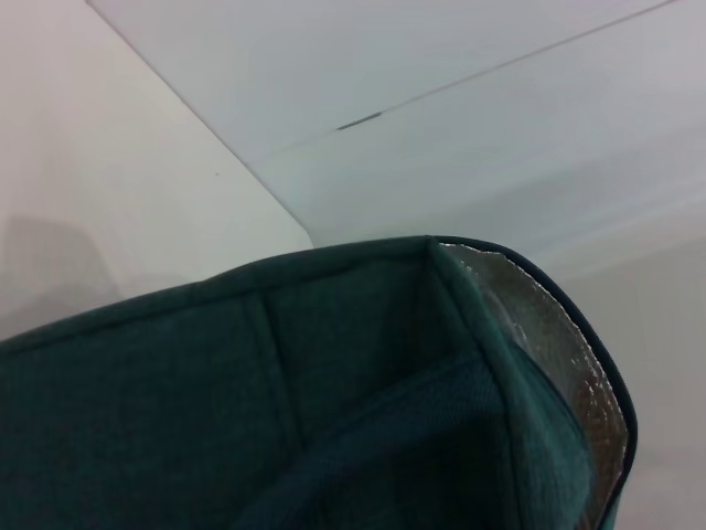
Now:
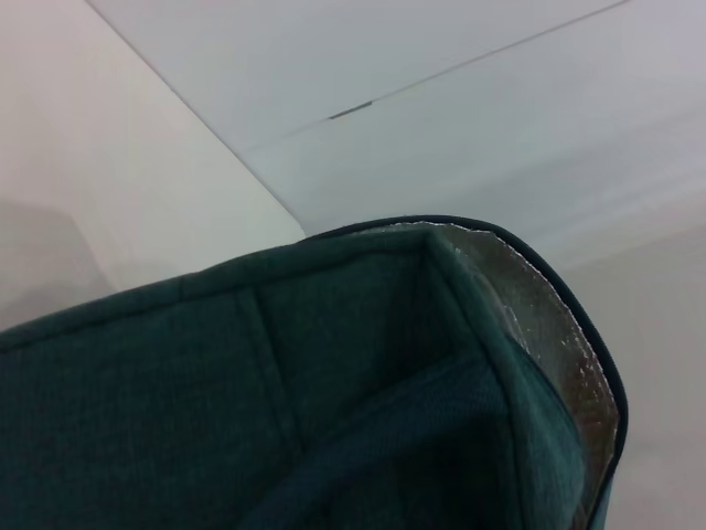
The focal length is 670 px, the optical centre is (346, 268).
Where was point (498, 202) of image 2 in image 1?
[502, 213]
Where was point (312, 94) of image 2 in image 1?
[321, 105]
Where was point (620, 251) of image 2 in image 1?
[624, 262]
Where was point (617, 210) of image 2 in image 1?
[621, 222]
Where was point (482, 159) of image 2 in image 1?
[488, 170]
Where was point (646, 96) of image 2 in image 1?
[652, 110]
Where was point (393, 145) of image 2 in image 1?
[399, 155]
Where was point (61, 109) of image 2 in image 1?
[76, 120]
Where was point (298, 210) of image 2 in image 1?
[304, 219]
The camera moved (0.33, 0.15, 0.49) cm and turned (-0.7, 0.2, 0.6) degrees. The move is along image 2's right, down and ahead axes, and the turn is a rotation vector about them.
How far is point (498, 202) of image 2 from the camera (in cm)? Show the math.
Match in image 1: (502, 213)
Lens distortion: small
With the camera's turn undone = (502, 213) rotated by (0.7, -0.2, -0.6) degrees = (499, 203)
Parallax in x = 499 - 498 = 1 px, too small to triangulate
Depth ≈ 99.9 cm
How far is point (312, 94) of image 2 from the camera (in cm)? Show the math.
Match in image 1: (321, 105)
Lens distortion: small
With the camera's turn undone = (321, 105) rotated by (0.7, -0.2, -0.6) degrees = (317, 97)
Parallax in x = 317 - 312 = 5 px, too small to triangulate
Depth ≈ 60.6 cm
